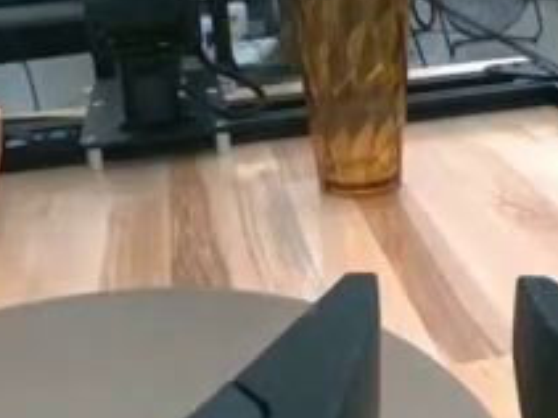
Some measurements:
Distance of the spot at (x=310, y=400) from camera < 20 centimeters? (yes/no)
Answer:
Yes
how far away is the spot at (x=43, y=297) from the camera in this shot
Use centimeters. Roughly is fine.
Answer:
It's about 53 centimeters away.
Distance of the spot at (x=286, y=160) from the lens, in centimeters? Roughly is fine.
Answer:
It's about 71 centimeters away.
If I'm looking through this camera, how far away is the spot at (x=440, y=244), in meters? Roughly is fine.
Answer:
That's 0.54 meters.
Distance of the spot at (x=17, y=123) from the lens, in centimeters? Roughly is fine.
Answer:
That's 79 centimeters.
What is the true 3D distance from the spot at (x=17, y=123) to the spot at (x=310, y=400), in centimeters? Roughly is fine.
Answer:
It comes to 76 centimeters.
